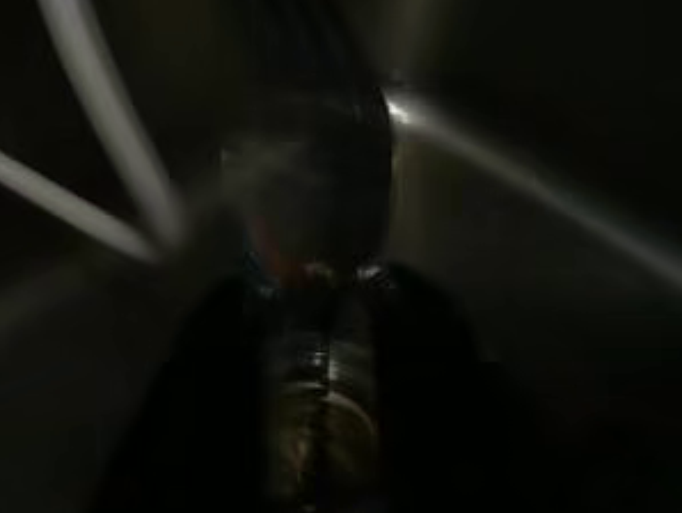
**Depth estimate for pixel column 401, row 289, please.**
Roughly 102 mm from the viewpoint.

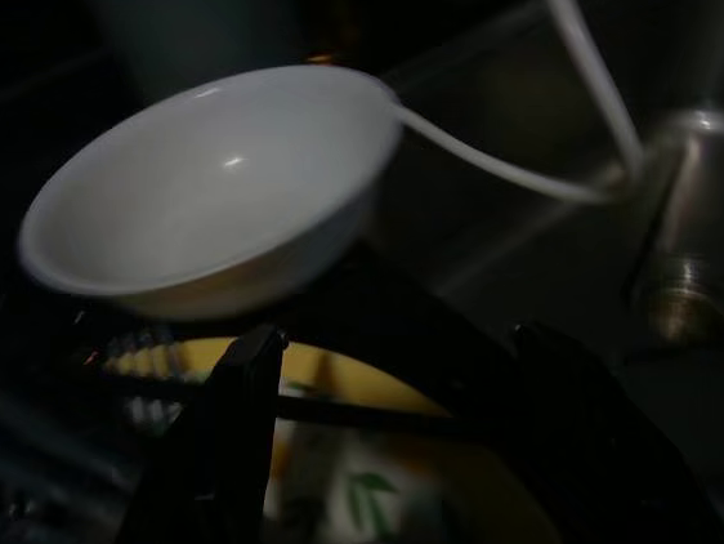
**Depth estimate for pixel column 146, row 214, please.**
Roughly 234 mm from the viewpoint.

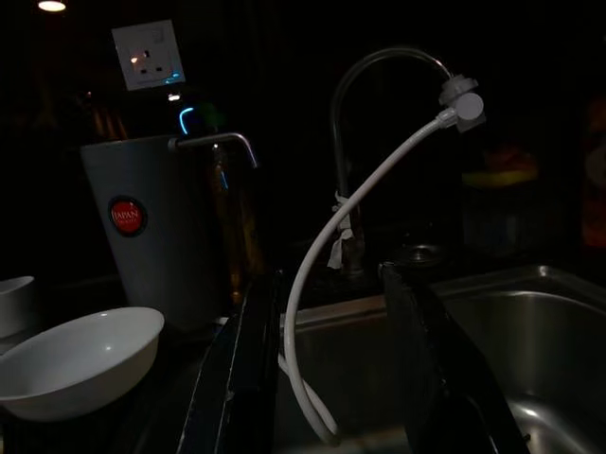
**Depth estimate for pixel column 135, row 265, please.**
Roughly 446 mm from the viewpoint.

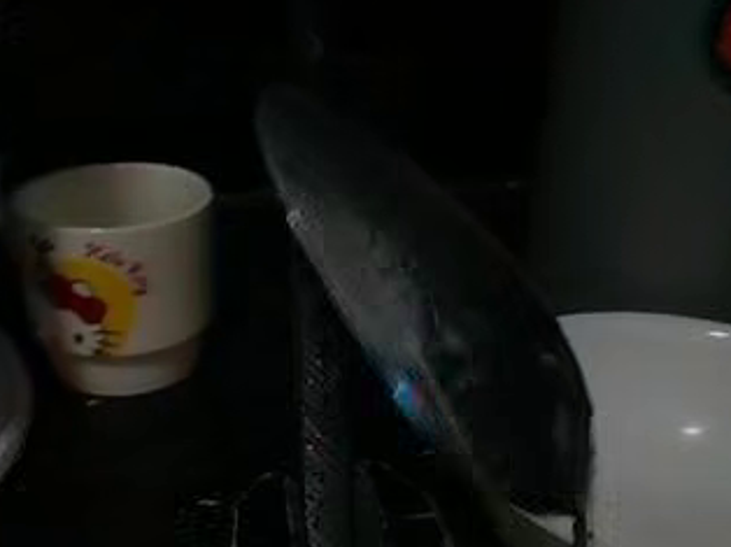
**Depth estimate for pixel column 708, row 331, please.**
Roughly 362 mm from the viewpoint.

